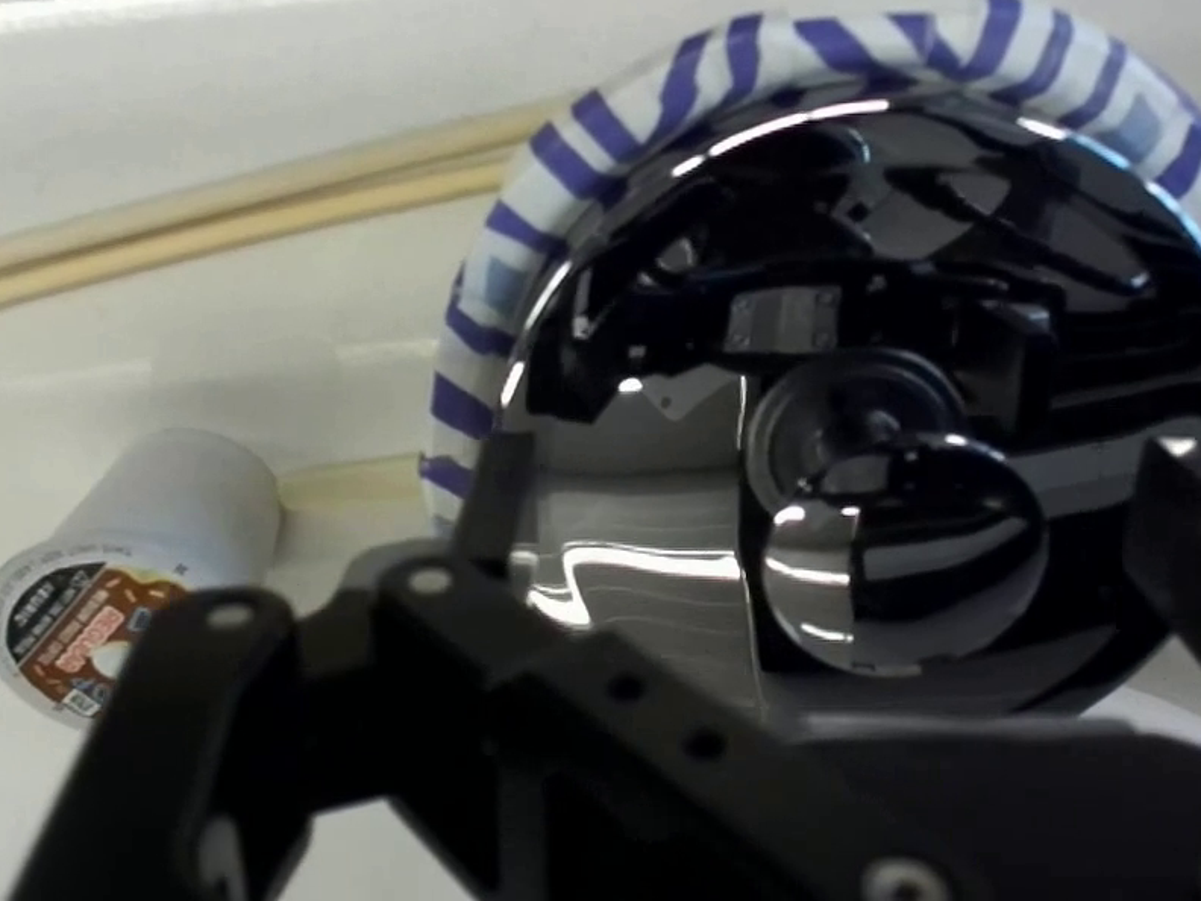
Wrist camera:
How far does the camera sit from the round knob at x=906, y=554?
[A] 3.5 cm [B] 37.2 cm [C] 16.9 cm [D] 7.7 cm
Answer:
[C] 16.9 cm
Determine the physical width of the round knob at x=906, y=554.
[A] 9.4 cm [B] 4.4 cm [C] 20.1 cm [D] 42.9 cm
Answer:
[B] 4.4 cm
